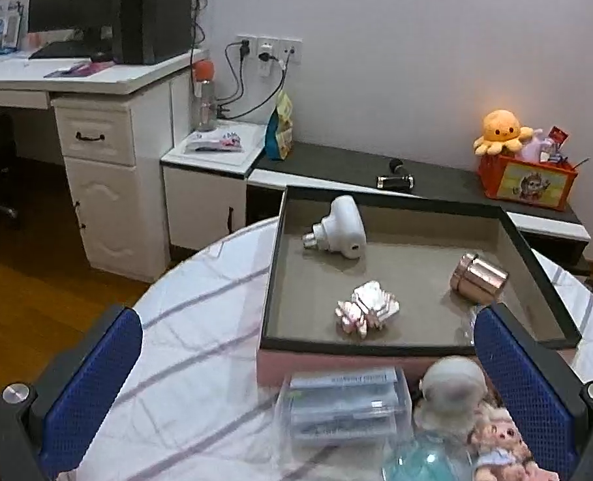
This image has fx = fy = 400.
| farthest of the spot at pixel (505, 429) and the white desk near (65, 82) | white desk near (65, 82) |
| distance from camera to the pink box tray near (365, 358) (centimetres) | 28.7 |
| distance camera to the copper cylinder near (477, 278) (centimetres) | 37.9 |
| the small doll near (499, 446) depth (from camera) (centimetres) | 23.9 |
